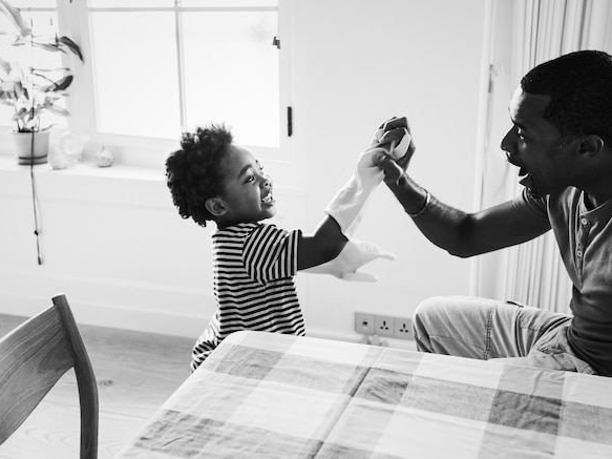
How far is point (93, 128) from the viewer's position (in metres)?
3.04

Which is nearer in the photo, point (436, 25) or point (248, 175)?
point (248, 175)

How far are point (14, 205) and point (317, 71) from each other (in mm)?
1390

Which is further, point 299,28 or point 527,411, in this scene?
point 299,28

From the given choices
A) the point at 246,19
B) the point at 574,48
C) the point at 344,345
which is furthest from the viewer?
the point at 246,19

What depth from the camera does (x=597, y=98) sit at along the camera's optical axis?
1.45 m

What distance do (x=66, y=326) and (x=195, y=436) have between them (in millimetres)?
360

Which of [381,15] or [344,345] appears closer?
[344,345]

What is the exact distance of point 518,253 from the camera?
248 cm

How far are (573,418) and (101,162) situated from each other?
228 centimetres

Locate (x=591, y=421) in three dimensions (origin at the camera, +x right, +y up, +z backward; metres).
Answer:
(0.42, -0.28, -1.11)

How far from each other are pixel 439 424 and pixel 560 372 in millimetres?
266

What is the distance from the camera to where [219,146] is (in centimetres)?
172

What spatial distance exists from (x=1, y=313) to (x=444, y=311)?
2.17 m

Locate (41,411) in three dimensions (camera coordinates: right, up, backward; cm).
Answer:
(-86, -59, -246)

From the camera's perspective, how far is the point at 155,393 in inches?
101

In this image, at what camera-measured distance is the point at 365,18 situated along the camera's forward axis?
2.42 meters

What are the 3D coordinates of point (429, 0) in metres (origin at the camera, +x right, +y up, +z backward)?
(0.39, 0.71, -2.35)

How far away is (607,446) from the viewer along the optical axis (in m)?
1.05

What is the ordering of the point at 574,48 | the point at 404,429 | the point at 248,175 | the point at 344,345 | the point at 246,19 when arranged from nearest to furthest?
the point at 404,429
the point at 344,345
the point at 248,175
the point at 574,48
the point at 246,19

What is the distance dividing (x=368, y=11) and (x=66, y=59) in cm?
127

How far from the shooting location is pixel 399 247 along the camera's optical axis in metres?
2.59

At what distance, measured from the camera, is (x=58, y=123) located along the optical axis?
3117mm
